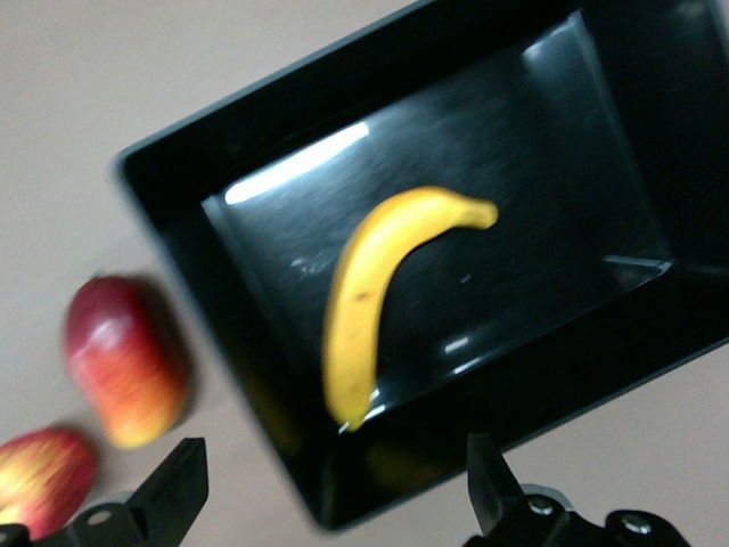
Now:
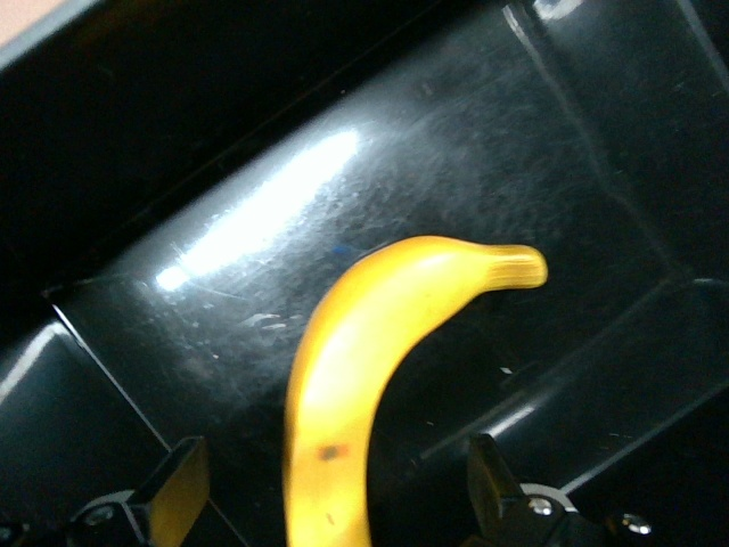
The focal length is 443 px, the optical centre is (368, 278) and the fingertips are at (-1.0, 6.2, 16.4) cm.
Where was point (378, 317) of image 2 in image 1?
[399, 226]
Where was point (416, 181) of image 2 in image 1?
[427, 159]
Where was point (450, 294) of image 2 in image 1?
[438, 222]
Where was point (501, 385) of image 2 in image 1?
[461, 288]
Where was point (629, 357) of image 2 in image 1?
[539, 282]
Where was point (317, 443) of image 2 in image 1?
[356, 291]
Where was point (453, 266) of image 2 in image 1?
[442, 207]
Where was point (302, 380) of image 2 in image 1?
[350, 257]
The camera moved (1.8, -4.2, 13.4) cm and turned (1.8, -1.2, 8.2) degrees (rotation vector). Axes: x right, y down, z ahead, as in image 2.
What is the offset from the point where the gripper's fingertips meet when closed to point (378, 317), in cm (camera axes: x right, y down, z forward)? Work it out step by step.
Same point in image 1: (399, 226)
Lens distortion: small
Without the rotation = (399, 226) rotated by (-1.8, 1.2, -8.2) degrees = (401, 235)
Parallax in y = 235 - 317 = -82 px
Pixels from centre = 235 - 278 = -43 px
Depth = (focal length · move down - pixels from centre · move ahead) / parallax = (443 · (-4.2) - (-43) · 13.4) / (-82) = (-1860.6 - (-576.2)) / (-82) = -1284.4 / (-82) = 15.7 cm
Right of the camera = (x - centre x) · depth / focal length = (378 - 368) · 15.7 / 443 = 0.4 cm
Down from the camera = (y - centre y) · depth / focal length = (317 - 278) · 15.7 / 443 = 1.4 cm
Offset = (right, down, depth) - fingertips = (0.4, 1.4, 15.7) - (-1.0, 6.2, 16.4) = (1.4, -4.8, -0.7) cm
Would closing now pinch that exact spot? no
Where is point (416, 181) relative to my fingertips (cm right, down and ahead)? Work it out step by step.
Same point in image 1: (427, 159)
Lens distortion: small, but the parallax is too slight for a reliable depth
Depth ≈ 19.1 cm
Right of the camera = (x - centre x) · depth / focal length = (416 - 368) · 19.1 / 443 = 2.1 cm
Down from the camera = (y - centre y) · depth / focal length = (181 - 278) · 19.1 / 443 = -4.2 cm
Offset = (right, down, depth) - fingertips = (2.1, -4.2, 19.1) - (-1.0, 6.2, 16.4) = (3.1, -10.4, 2.7) cm
Would closing now pinch that exact spot? no
